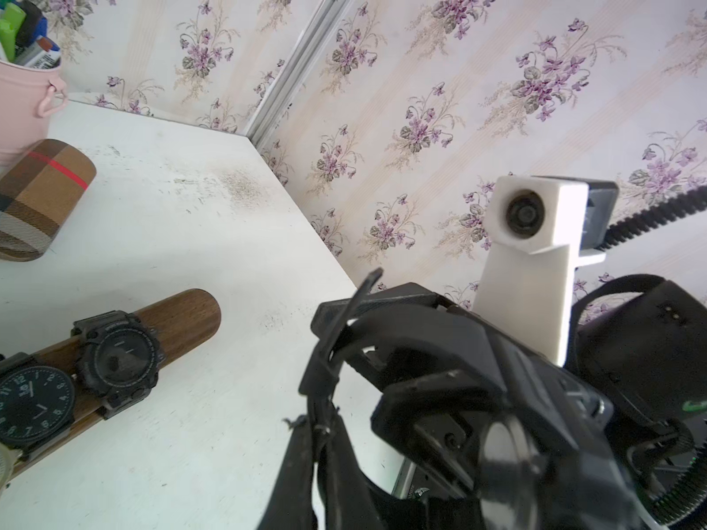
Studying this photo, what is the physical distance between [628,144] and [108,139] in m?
0.824

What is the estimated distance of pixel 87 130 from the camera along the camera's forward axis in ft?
1.277

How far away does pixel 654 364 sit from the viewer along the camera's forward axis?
6.83 inches

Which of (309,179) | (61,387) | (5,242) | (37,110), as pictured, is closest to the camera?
(61,387)

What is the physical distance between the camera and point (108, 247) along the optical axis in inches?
12.62

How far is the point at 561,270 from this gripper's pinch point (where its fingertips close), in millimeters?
112

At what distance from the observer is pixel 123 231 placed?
0.346m

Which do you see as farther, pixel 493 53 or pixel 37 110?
pixel 493 53

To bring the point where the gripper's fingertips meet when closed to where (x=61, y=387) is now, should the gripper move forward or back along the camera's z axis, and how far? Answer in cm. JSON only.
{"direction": "forward", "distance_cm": 7.0}

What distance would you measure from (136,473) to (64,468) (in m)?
0.051

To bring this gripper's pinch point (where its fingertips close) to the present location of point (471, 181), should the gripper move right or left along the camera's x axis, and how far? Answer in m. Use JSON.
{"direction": "right", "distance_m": 0.245}

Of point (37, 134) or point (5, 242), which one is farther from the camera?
point (37, 134)

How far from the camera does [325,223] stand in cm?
77.4

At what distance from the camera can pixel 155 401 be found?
0.273 m

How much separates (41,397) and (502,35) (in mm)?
763

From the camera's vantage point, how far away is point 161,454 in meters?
0.255

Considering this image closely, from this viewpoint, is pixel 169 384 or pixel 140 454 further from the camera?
pixel 169 384

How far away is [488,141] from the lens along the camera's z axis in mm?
607

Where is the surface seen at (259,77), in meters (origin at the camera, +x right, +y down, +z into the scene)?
(-0.223, -0.412, 0.672)

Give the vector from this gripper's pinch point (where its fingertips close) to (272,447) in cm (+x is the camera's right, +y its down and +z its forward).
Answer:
(-8.4, 14.7, 24.1)

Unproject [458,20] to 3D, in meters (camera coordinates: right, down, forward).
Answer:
(0.194, -0.436, 0.585)

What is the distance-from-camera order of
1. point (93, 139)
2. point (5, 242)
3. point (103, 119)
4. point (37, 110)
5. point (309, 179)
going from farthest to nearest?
point (309, 179) > point (103, 119) > point (93, 139) > point (37, 110) > point (5, 242)

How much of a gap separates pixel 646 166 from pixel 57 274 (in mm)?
825

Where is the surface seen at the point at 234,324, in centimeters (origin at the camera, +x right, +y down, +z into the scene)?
(-16.3, 7.6, 38.9)

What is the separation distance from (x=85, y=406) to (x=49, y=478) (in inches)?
3.17

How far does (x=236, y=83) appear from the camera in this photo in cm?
63.9

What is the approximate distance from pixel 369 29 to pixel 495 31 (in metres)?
0.248
